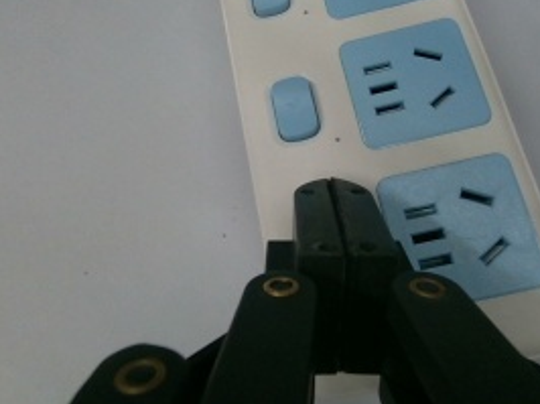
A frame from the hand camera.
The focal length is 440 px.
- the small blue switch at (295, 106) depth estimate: 12.1 cm
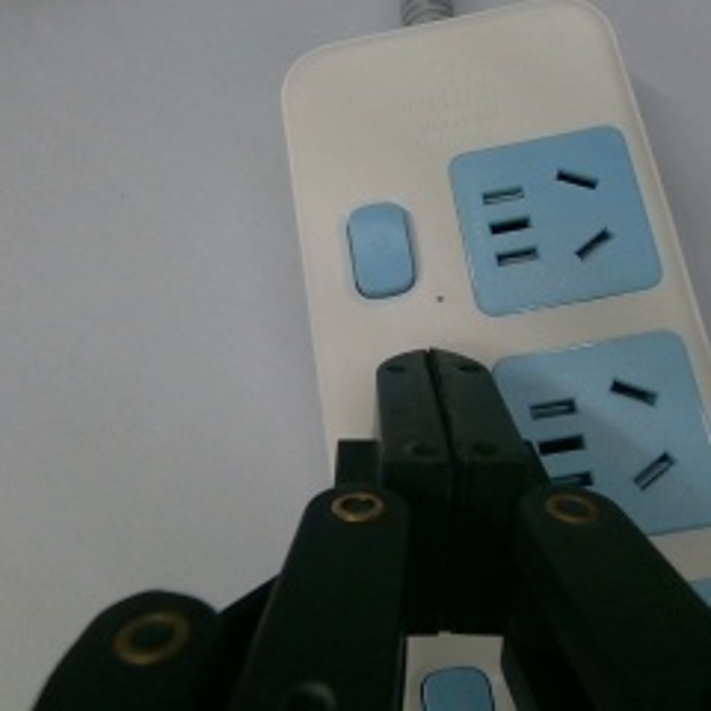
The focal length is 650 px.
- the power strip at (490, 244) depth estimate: 12.1 cm
